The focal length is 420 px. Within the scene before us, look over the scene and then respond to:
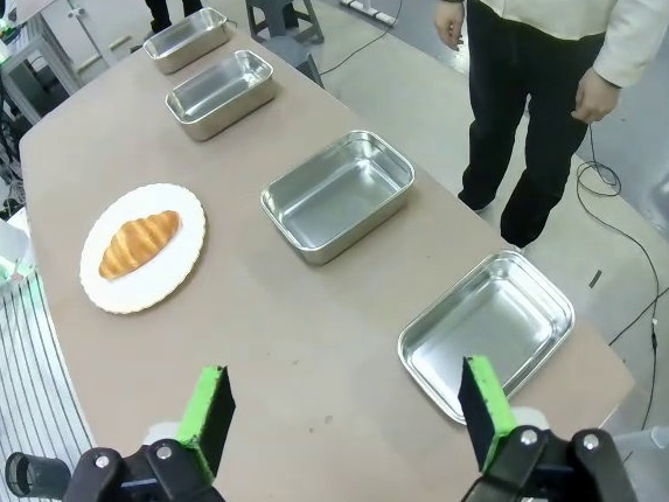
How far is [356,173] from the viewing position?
0.607m

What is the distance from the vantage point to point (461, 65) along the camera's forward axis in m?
2.006

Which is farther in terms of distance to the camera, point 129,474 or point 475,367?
point 475,367

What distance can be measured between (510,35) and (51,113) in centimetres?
109.2

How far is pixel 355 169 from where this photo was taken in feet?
2.001

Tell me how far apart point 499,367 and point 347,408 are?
0.592 feet

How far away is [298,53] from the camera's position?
1524 millimetres

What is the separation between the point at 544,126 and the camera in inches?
36.52

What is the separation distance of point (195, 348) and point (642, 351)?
149.3 cm

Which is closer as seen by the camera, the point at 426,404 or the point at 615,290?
the point at 426,404

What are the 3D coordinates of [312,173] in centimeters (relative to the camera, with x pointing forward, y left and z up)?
(58.0, 3.1, 10.8)

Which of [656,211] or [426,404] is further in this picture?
[656,211]

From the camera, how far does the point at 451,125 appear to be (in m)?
1.817

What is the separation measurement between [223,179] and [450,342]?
1.367 ft

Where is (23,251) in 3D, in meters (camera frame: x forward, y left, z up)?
(0.823, 0.749, 0.001)

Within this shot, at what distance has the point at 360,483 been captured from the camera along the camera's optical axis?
408mm

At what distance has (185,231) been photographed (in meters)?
0.592

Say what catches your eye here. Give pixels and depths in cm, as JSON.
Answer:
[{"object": "golden-brown croissant", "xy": [139, 244], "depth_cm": 56.0}, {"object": "round white plate", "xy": [126, 295], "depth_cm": 55.2}]
